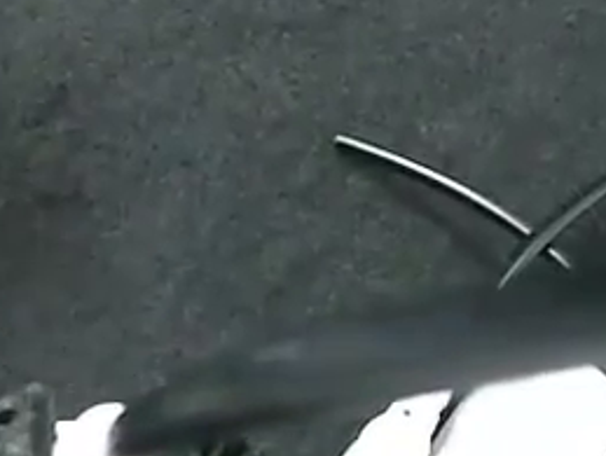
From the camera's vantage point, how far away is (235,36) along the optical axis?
24.5 cm

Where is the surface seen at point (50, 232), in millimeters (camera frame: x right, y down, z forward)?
(-55, 1, 226)

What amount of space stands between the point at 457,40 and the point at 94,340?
10.8 centimetres

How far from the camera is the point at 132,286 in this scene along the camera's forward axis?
0.226 metres

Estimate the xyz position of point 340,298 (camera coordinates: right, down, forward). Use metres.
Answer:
(0.008, 0.015, 0.233)

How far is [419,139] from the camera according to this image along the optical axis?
24.6 cm

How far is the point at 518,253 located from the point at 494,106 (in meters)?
0.035

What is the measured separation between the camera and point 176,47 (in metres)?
0.242

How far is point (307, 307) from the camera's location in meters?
0.231

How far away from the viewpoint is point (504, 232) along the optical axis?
243 millimetres

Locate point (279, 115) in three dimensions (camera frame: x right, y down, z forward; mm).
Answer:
(-5, -25, 242)

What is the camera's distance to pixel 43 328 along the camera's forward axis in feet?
0.723

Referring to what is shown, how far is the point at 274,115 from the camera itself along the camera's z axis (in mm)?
242

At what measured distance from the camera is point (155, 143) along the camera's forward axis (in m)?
0.235
